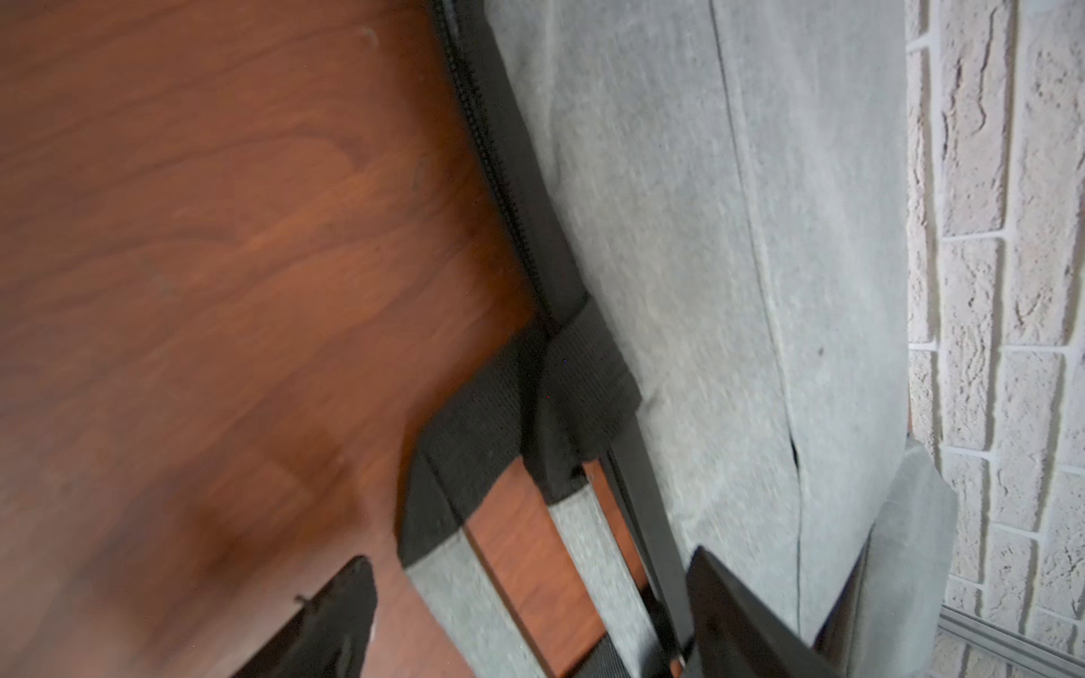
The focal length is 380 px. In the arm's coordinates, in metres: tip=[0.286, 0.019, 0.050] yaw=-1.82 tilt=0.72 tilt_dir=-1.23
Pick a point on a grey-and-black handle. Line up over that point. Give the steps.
Grey-and-black handle: pixel (459, 591)
Going straight down, the gripper lands at: (470, 499)
Error right in the picture ≈ -0.005 m
Error up in the picture ≈ -0.030 m
Picture right, in the arm's axes = (cos(yaw), sin(yaw)) = (cos(-1.82), sin(-1.82)) = (-0.247, -0.969)
Picture up, in the arm's axes = (-sin(yaw), cos(yaw)) = (0.969, -0.247)
Move = error right × picture right + error up × picture up = -0.005 × (-0.247, -0.969) + (-0.030) × (0.969, -0.247) = (-0.028, 0.012) m
Target = tip + move = (0.286, 0.019) + (-0.028, 0.012) = (0.258, 0.031) m
Length of the move = √((-0.028)² + 0.012²) = 0.030 m
Lined up already (within 0.02 m)? 0.030 ≥ 0.02, so no
